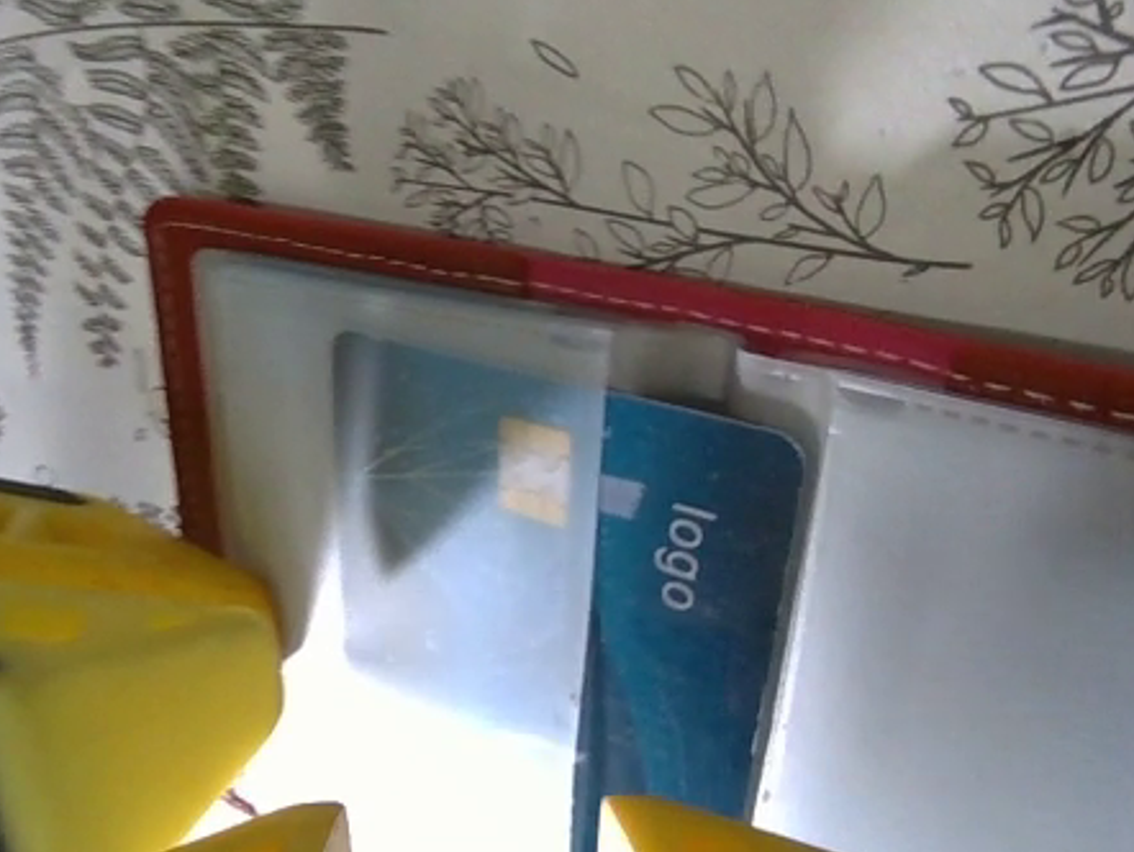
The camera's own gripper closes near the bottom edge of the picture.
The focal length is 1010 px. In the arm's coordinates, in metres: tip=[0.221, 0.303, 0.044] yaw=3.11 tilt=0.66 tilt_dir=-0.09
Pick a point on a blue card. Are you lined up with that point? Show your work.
Blue card: at (693, 596)
Going straight down, the gripper lands at: (620, 704)
Offset right in the picture ≈ 0.008 m
Offset up in the picture ≈ 0.016 m
Picture right, in the arm's axes = (cos(yaw), sin(yaw)) = (cos(3.11), sin(3.11)) = (-1.000, 0.032)
Picture up, in the arm's axes = (-sin(yaw), cos(yaw)) = (-0.032, -1.000)
Move = offset right × picture right + offset up × picture up = 0.008 × (-1.000, 0.032) + 0.016 × (-0.032, -1.000) = (-0.009, -0.016) m
Goal = tip + move = (0.221, 0.303) + (-0.009, -0.016) = (0.212, 0.287) m
Length of the move = √((-0.009)² + (-0.016)²) = 0.018 m
Lined up (within 0.02 m)? 0.018 < 0.02, so yes
